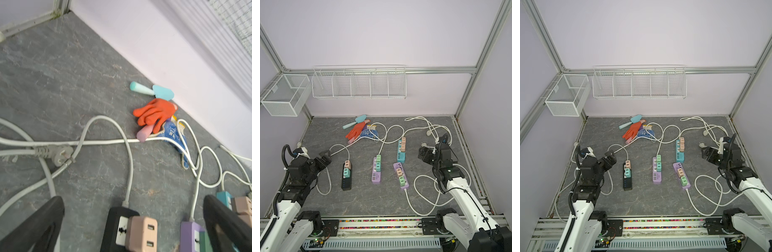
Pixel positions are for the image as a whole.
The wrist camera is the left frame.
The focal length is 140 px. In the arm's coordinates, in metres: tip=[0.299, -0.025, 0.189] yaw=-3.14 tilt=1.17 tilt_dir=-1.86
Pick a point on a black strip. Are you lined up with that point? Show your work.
Black strip: pixel (113, 229)
Spot straight below the gripper: (62, 220)
Error right in the picture ≈ 0.074 m
Error up in the picture ≈ -0.010 m
Picture right, in the arm's axes = (cos(yaw), sin(yaw)) = (cos(-3.14), sin(-3.14)) = (-1.000, -0.002)
Picture up, in the arm's axes = (-sin(yaw), cos(yaw)) = (0.002, -1.000)
Move = error right × picture right + error up × picture up = 0.074 × (-1.000, -0.002) + (-0.010) × (0.002, -1.000) = (-0.074, 0.010) m
New position = tip + move = (0.299, -0.025) + (-0.074, 0.010) = (0.225, -0.015) m
Length of the move = √((-0.074)² + 0.010²) = 0.075 m
Lined up (within 0.02 m)? 0.075 ≥ 0.02, so no
